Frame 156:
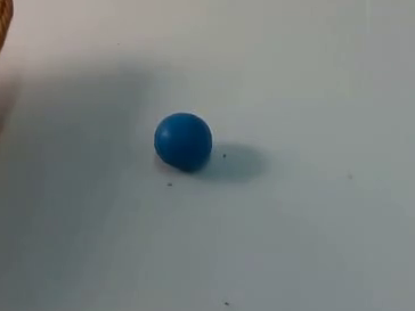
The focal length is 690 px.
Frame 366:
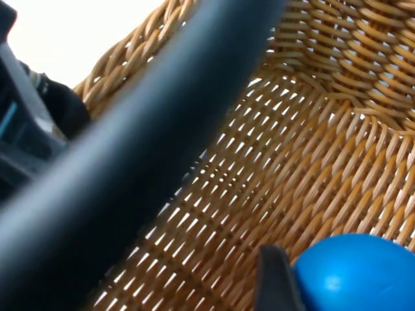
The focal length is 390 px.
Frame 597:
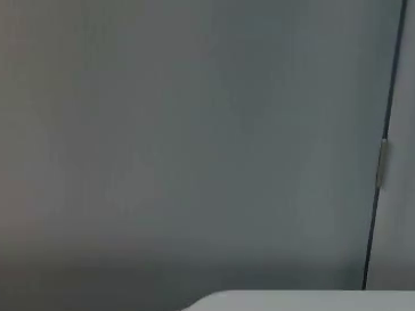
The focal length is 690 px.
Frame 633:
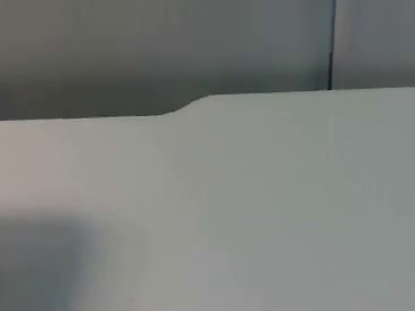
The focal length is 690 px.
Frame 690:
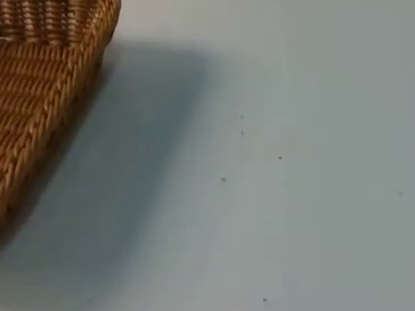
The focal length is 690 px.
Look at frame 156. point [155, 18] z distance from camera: 69.8 centimetres
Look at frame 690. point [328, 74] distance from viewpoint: 63.2 centimetres
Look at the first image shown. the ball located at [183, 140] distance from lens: 51.2 centimetres
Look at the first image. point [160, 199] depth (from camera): 51.8 centimetres
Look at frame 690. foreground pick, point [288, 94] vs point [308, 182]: Point [308, 182]
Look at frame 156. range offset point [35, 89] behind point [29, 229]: 12.3 centimetres
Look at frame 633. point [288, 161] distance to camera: 63.0 centimetres
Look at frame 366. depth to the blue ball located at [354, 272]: 10.6 centimetres
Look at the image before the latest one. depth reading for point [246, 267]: 53.5 centimetres
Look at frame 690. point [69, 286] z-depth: 47.3 centimetres
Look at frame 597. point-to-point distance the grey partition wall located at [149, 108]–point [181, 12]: 8.2 centimetres
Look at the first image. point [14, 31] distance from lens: 70.4 centimetres
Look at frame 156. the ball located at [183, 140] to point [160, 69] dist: 14.4 centimetres
